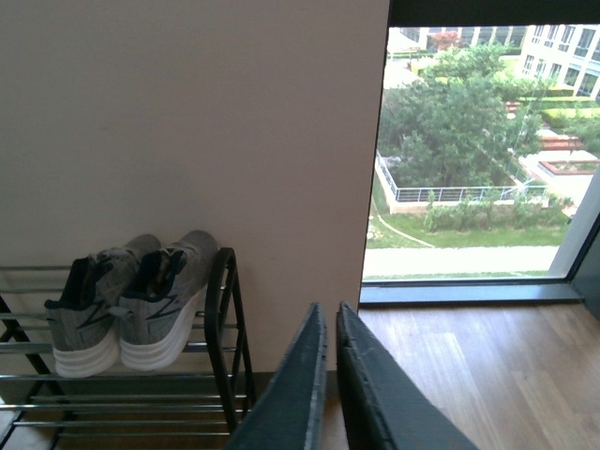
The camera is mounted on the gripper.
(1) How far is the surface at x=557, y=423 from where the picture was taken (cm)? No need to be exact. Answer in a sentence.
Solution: The surface at x=557, y=423 has a depth from the camera of 94 cm.
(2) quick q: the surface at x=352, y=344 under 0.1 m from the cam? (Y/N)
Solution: Y.
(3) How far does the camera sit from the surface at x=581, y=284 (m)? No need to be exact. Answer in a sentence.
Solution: The surface at x=581, y=284 appears at a camera distance of 1.26 m.
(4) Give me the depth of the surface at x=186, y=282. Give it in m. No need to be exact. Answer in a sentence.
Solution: Relative to the camera, the surface at x=186, y=282 sits at a depth of 0.52 m.
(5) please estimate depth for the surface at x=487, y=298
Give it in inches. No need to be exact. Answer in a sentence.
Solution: The surface at x=487, y=298 appears at a camera distance of 50 in.
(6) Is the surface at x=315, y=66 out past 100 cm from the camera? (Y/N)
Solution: N.
